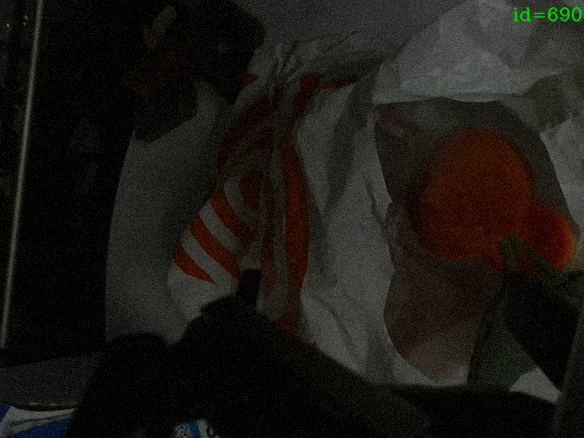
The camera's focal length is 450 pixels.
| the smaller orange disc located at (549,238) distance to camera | 243 mm |
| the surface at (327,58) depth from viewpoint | 390 mm |
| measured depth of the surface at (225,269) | 488 mm |
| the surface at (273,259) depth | 341 mm |
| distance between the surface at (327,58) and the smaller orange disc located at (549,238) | 235 mm |
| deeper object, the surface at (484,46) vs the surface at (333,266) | The surface at (333,266) |
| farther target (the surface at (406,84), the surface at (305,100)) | The surface at (305,100) |
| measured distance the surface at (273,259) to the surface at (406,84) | 163 mm |
